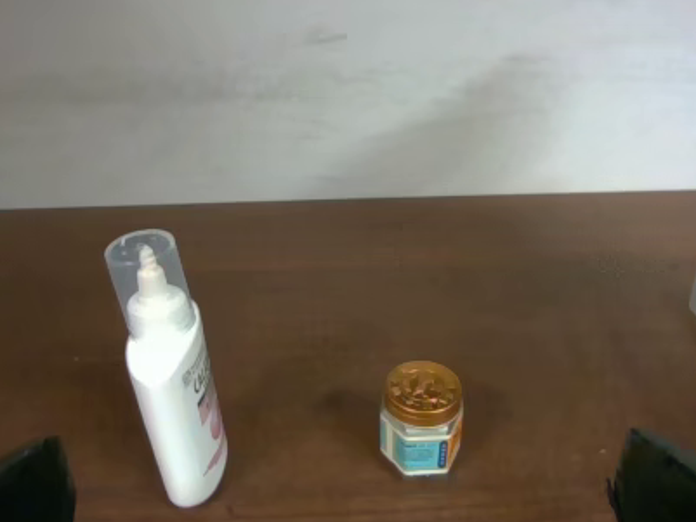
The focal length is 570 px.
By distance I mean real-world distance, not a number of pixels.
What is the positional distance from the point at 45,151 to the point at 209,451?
471mm

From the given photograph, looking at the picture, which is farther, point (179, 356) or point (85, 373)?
point (85, 373)

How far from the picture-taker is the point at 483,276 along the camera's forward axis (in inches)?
18.74

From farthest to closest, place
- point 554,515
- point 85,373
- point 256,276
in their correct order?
point 256,276 > point 85,373 > point 554,515

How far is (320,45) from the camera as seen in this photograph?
0.547 meters

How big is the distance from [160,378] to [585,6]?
0.508 m

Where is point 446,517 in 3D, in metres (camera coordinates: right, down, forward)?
(0.049, 0.128, 0.278)

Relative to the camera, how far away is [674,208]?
57.7cm

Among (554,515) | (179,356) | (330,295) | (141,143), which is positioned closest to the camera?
(179,356)

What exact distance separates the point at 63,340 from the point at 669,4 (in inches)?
23.81

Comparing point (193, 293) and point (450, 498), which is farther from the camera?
point (193, 293)

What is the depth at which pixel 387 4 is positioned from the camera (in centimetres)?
52.7

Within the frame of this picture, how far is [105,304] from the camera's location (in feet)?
1.515

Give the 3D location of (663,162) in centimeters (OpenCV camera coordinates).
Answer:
(34.0, -10.6, 60.2)

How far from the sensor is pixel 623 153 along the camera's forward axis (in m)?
0.598

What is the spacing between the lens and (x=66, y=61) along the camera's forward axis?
560mm

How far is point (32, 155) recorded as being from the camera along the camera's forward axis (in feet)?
2.004

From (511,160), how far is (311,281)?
0.271 metres

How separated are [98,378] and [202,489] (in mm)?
141

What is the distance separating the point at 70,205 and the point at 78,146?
0.247 feet

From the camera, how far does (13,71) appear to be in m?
0.568

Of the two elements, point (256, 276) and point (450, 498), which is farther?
point (256, 276)

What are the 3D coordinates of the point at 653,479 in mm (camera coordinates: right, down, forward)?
(46, 33, 84)
